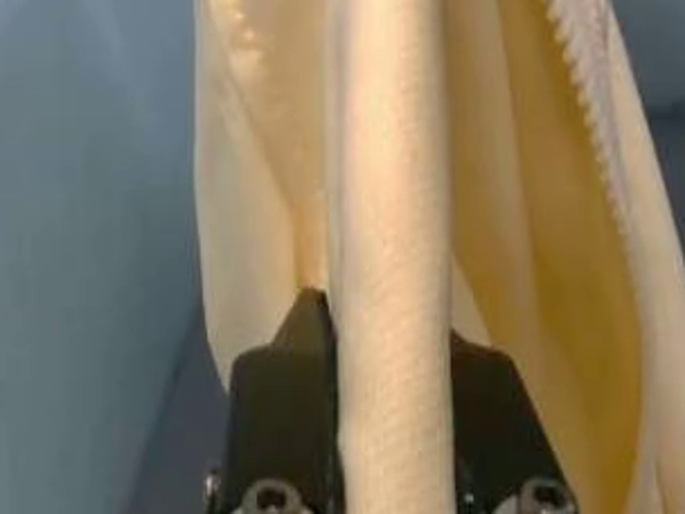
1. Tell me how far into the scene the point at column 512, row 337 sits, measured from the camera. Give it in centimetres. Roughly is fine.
About 17 cm.
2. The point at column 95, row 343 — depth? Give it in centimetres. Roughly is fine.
About 77 cm.
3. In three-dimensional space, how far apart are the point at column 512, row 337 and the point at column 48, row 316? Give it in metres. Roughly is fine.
About 0.63 m.
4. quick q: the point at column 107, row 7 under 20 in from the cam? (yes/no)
No.
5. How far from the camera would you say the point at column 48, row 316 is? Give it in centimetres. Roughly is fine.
About 71 cm.
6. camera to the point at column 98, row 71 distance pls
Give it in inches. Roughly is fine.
About 32 in.
